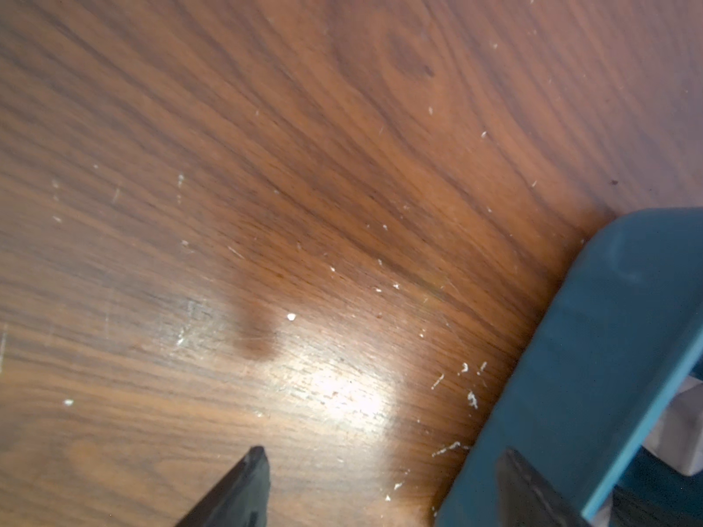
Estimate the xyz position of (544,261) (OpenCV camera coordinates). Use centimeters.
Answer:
(9.4, -0.1, 13.6)

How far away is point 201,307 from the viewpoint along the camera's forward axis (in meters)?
0.113

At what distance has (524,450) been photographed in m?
0.118

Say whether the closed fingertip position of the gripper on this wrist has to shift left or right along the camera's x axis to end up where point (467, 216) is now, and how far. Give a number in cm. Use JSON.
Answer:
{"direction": "right", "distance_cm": 4.1}

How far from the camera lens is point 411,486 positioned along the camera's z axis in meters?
0.159

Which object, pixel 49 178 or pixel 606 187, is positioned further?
pixel 606 187

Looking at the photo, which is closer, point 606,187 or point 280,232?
point 280,232

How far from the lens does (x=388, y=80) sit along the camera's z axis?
0.104 meters

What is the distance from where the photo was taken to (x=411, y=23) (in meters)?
0.101

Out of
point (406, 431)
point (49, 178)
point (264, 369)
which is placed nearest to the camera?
point (49, 178)

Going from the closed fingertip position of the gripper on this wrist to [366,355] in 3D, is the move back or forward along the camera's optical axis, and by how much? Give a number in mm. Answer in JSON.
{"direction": "forward", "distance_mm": 38}

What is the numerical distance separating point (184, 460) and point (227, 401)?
0.099 feet

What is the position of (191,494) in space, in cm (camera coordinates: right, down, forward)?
(-6.9, 9.4, 13.2)

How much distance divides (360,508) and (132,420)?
0.381ft

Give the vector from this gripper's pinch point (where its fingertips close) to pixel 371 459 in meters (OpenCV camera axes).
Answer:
(0.001, 0.040, 0.054)

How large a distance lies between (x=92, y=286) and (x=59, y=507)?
0.088m

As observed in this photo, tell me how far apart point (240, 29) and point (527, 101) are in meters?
0.106

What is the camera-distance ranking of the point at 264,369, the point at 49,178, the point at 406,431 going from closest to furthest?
the point at 49,178
the point at 264,369
the point at 406,431

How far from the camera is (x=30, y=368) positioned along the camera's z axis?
0.108 m

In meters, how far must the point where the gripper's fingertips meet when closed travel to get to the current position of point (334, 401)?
0.044

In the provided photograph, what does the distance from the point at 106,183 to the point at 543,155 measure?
0.527 ft

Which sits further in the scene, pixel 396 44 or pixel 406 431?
pixel 406 431

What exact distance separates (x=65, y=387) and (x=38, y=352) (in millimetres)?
14

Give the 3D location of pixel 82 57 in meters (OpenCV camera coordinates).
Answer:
(-0.073, -0.053, 0.090)

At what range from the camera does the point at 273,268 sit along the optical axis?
114 mm

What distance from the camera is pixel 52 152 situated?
0.094 meters

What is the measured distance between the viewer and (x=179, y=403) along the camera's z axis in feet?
0.396
